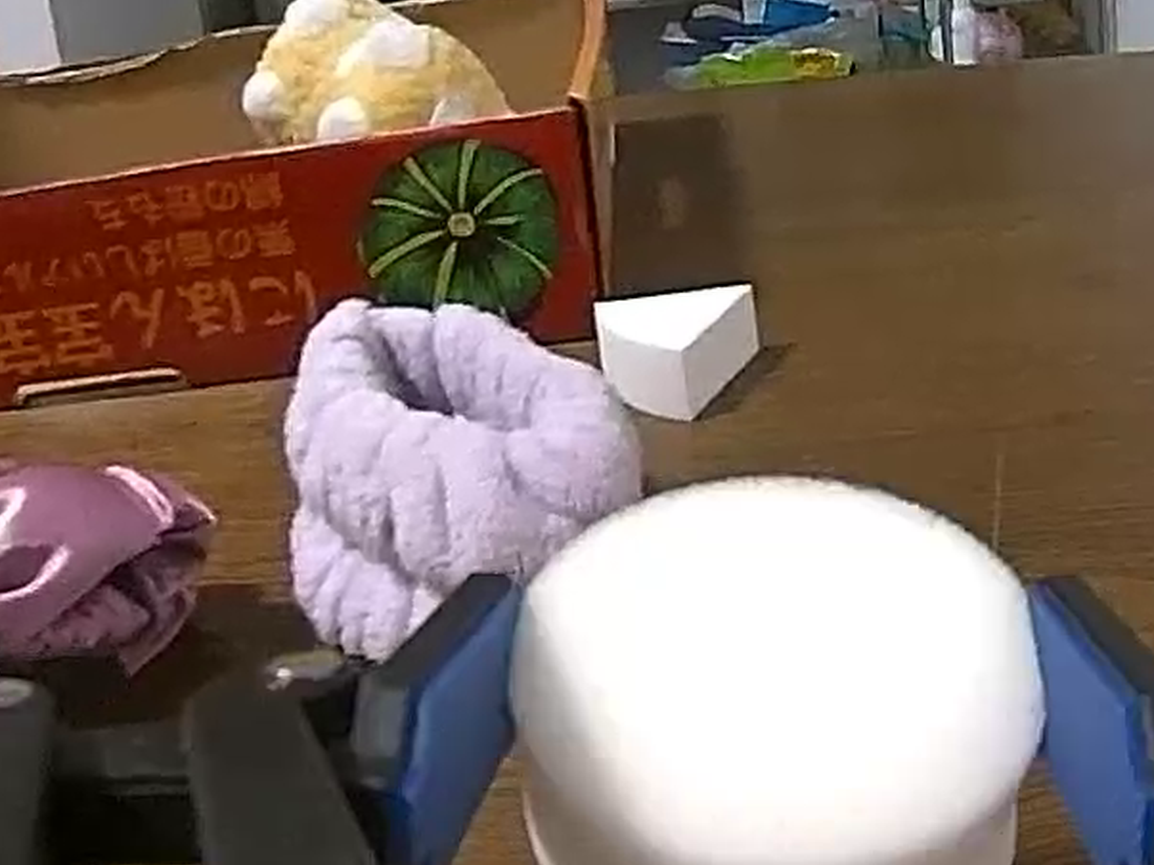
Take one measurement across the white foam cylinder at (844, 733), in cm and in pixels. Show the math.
Physical size ~ 4.8 cm
Edges: (517, 733), (1042, 733)
Size in pixels = 1042 - 517 = 525 px
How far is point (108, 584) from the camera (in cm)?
25.2
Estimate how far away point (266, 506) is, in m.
0.33
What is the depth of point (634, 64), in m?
3.85
